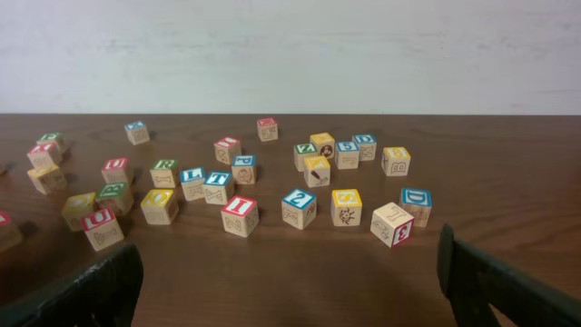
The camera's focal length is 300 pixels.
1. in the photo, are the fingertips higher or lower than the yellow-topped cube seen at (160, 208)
lower
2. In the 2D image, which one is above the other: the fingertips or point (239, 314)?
the fingertips
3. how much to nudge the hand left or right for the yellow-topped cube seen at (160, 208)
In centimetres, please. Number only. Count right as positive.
-14.6
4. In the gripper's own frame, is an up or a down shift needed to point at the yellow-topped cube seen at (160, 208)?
down
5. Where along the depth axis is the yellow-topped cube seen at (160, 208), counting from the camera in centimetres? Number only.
33.4
